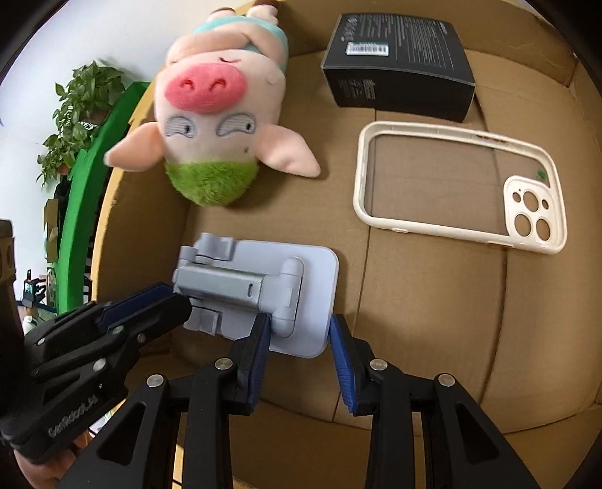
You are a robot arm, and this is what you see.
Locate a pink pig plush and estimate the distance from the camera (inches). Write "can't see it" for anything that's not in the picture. (x=215, y=113), 3.7 inches
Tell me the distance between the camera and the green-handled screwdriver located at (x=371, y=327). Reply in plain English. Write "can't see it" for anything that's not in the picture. can't see it
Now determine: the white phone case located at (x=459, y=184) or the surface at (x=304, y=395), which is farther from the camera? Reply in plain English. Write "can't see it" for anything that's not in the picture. The surface at (x=304, y=395).
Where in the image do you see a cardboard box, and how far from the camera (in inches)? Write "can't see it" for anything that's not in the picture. (x=433, y=301), 4.2 inches
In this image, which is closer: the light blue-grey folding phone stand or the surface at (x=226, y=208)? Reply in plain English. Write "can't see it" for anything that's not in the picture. It's the light blue-grey folding phone stand.
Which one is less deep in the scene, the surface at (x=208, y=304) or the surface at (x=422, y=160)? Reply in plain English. The surface at (x=422, y=160), I think.
